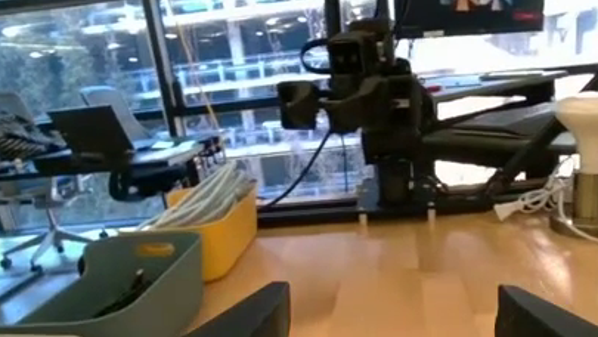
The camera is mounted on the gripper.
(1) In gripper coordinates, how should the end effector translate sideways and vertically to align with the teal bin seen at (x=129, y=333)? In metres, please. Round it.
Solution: left by 0.19 metres, down by 0.16 metres
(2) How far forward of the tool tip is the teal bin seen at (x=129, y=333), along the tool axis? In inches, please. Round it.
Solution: approximately 9 inches
